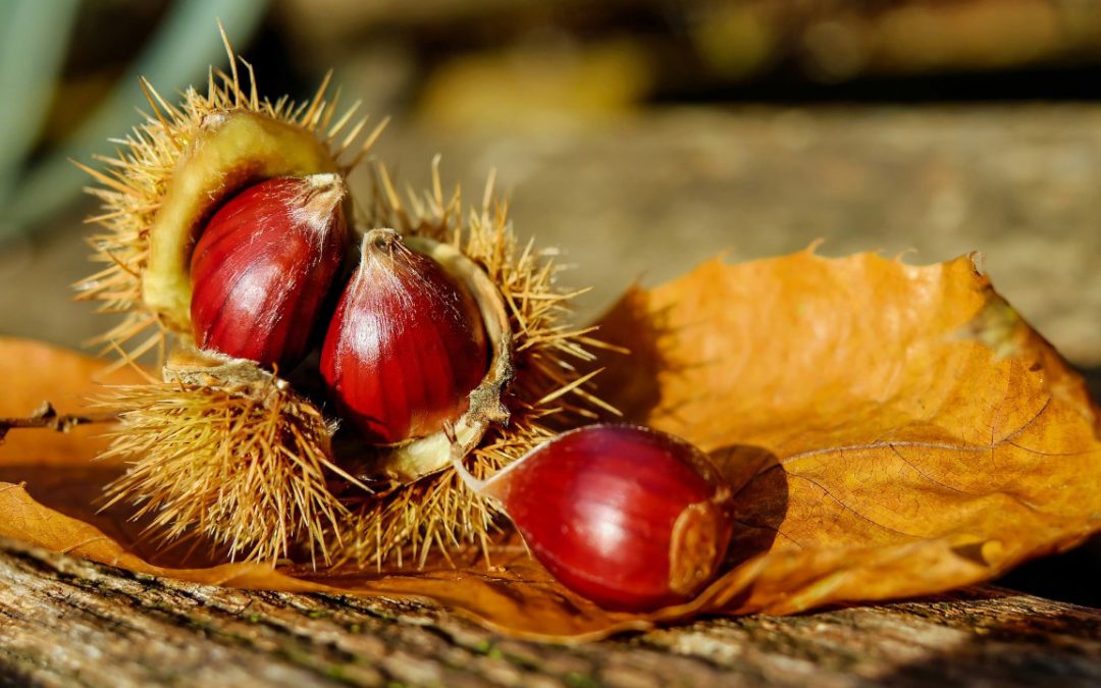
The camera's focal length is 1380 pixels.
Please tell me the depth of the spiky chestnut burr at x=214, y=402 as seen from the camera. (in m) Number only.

0.193

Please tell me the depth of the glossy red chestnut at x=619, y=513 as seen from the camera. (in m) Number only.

0.177

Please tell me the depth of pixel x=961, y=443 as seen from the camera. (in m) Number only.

0.193

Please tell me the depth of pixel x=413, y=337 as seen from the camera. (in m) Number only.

0.195

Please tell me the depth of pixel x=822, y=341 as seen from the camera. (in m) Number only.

0.221

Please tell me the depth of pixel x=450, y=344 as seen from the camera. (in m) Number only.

0.198

